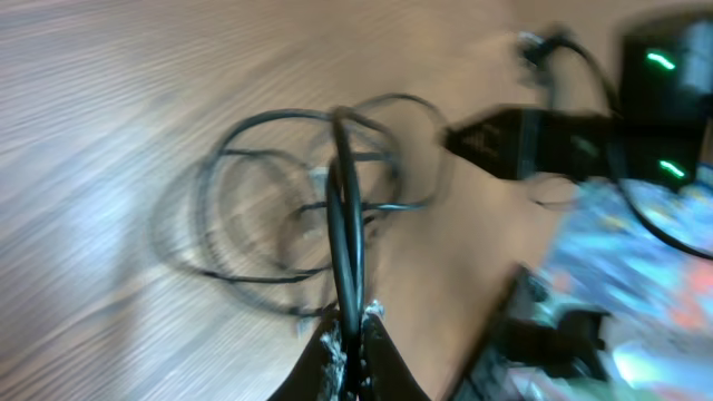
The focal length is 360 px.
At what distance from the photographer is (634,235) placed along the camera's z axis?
3.073 feet

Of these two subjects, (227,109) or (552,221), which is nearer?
(227,109)

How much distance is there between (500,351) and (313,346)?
53.2 cm

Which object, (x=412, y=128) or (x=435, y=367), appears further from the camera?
(x=412, y=128)

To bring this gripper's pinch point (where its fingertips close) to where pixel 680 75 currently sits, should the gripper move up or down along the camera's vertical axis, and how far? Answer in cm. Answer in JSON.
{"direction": "up", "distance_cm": 11.7}

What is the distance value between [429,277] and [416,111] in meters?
0.246

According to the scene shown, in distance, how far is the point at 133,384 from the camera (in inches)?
11.01

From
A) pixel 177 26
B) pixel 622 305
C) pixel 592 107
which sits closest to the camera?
pixel 177 26

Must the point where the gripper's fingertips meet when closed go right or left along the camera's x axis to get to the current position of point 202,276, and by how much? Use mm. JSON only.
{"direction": "left", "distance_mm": 139}

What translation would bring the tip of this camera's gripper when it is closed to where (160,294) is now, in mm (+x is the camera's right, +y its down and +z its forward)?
(-164, 44, 206)

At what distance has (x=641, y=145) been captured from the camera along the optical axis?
273 mm

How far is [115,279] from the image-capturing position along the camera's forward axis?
28.4cm

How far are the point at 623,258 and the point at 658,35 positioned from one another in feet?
3.156

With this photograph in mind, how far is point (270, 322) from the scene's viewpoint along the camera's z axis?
1.168 feet

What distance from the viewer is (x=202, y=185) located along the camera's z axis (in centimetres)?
33.7

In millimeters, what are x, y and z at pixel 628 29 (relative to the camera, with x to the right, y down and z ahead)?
(189, -120, 250)

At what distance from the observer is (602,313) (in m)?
0.454

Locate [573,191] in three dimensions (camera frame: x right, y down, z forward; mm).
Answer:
(521, -25, 870)

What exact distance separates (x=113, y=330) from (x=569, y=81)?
37.09 inches

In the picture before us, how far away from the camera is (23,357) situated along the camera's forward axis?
0.245 meters

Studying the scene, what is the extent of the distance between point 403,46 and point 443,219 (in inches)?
10.74

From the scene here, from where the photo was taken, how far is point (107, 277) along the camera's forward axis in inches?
11.05

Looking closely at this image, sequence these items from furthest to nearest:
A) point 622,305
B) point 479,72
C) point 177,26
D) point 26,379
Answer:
point 622,305 > point 479,72 > point 177,26 > point 26,379

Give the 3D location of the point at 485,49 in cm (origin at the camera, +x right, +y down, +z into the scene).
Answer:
(25.1, -30.0, 70.9)

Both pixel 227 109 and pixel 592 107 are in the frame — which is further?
pixel 592 107

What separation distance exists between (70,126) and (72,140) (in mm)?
12

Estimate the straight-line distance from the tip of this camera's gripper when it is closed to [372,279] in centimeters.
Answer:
35.6
